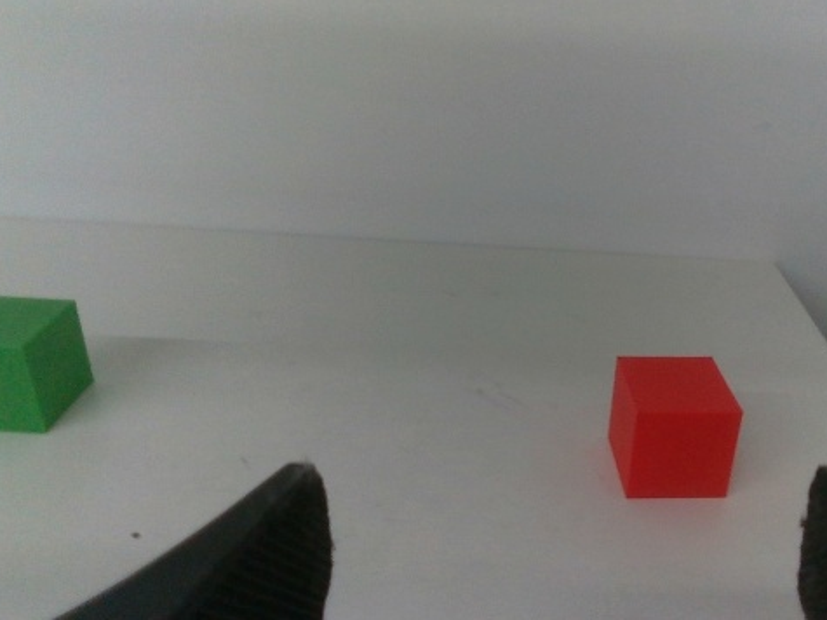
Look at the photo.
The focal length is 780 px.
For a robot that picked up the green cube at pixel [32, 368], which way would it carry it to reach the solid red block at pixel [674, 404], left or right in the frame?

right

Will the fingertips stop short of the solid red block at pixel [674, 404] if the gripper is pushed forward 10 cm? Yes or no?

yes

